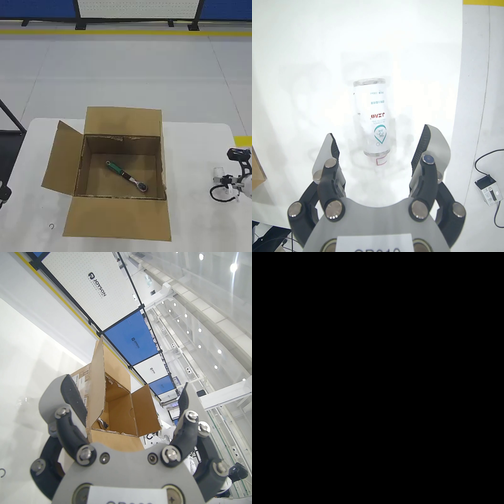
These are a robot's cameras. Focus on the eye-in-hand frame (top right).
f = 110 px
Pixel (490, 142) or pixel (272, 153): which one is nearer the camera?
pixel (272, 153)
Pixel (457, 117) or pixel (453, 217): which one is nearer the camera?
pixel (453, 217)
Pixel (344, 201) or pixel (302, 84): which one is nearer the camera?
pixel (344, 201)
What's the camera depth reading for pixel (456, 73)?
around 14.1cm
